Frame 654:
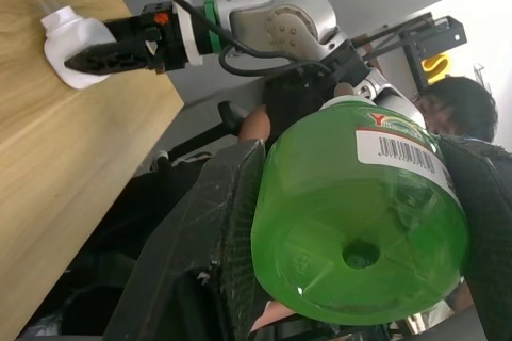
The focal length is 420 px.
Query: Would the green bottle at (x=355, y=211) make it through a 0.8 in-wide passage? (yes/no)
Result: No.
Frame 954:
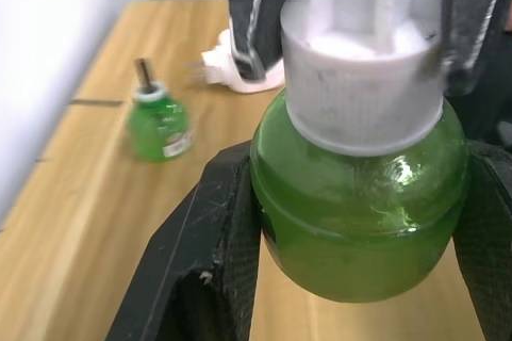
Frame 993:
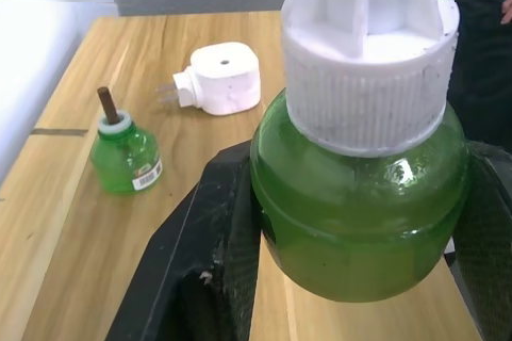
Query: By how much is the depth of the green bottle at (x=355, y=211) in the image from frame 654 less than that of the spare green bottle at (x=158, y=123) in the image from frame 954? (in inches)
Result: 9.3 in.
